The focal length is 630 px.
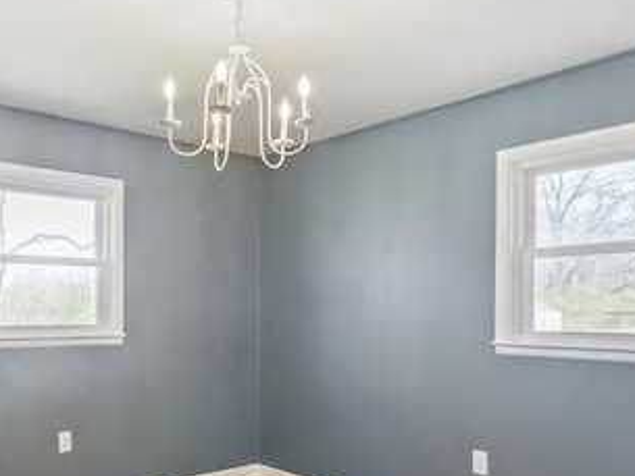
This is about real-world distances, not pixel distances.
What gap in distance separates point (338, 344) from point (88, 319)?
1.63m

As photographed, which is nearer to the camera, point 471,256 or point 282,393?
point 471,256

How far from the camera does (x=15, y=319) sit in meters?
3.33

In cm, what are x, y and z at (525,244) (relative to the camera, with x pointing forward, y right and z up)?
(351, 103, -5)

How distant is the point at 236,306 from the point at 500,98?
2150 millimetres

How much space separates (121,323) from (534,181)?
8.08 feet

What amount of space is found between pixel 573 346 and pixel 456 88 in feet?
4.68

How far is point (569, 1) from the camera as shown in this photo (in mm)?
2705

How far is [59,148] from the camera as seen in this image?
11.8 ft

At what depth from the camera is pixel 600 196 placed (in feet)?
10.9

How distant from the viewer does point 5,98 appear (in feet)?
10.7

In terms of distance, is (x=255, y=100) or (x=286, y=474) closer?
(x=255, y=100)

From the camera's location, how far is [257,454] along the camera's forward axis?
455 cm

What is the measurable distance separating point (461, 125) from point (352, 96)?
628 millimetres

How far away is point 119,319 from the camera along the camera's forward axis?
12.4 feet

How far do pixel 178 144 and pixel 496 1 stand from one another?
236 centimetres

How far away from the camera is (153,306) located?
401cm

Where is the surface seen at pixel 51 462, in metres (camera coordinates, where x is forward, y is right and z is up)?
(3.34, -1.56, -1.32)

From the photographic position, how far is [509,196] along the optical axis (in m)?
3.54

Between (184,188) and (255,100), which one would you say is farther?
(184,188)

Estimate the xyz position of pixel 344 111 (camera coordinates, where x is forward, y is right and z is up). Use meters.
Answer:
(3.85, 0.12, 0.72)
